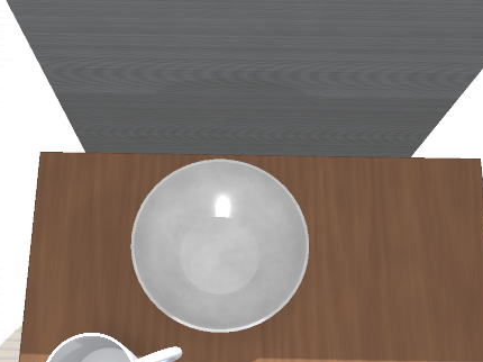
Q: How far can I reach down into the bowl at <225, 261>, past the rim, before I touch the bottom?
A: 0.057 m
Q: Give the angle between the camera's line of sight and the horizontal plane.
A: 70 degrees
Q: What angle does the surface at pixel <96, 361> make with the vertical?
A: 90 degrees
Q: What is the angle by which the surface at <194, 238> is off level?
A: 0 degrees
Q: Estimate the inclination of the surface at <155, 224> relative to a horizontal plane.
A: 51 degrees
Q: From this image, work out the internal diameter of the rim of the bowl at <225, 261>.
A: 0.175 m
